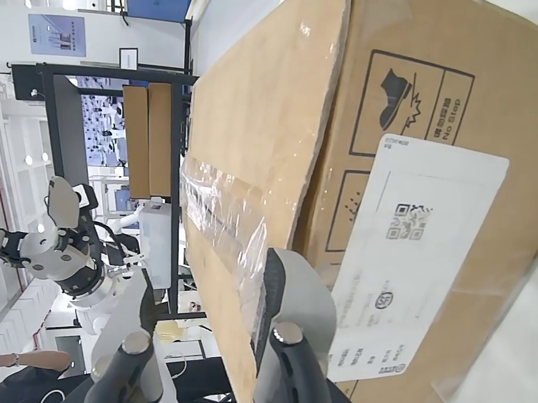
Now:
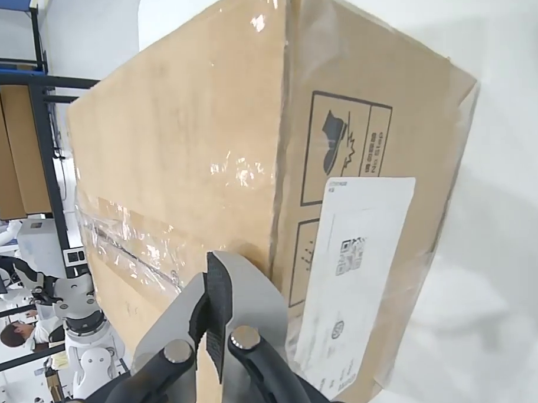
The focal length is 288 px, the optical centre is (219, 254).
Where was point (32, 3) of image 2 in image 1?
[188, 15]
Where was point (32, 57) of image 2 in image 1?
[181, 65]
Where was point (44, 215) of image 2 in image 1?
[164, 199]
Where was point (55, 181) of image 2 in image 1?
[177, 168]
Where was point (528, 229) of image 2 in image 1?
out of view
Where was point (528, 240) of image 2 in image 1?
out of view
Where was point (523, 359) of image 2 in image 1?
out of view
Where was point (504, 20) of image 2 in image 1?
out of view
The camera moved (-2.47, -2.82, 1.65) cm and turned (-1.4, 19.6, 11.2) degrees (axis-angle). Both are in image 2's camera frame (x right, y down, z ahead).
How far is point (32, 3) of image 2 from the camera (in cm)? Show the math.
In image 1: (188, 15)
Lens distortion: too large to triangulate
Estimated depth: about 236.6 cm
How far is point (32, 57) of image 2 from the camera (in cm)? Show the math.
In image 1: (181, 65)
Lens distortion: too large to triangulate
Estimated depth: about 261.3 cm
